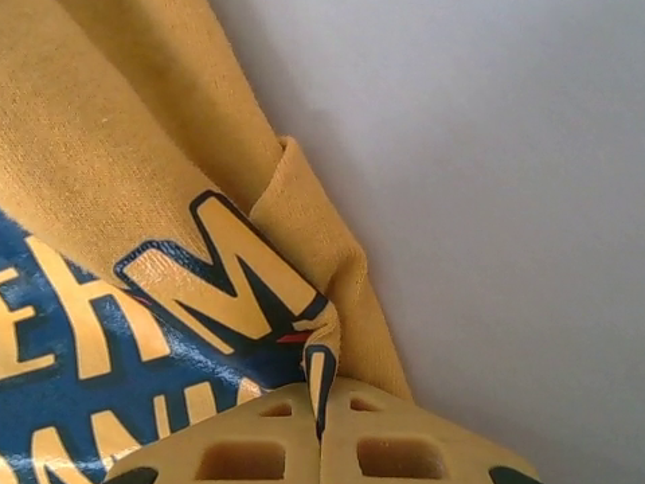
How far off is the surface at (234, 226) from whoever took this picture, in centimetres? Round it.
9 centimetres
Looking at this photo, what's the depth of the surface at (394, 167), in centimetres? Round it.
9 centimetres
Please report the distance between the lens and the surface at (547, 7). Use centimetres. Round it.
7 centimetres
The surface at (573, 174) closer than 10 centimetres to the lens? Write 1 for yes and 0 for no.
1
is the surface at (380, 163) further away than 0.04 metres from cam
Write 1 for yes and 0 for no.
1
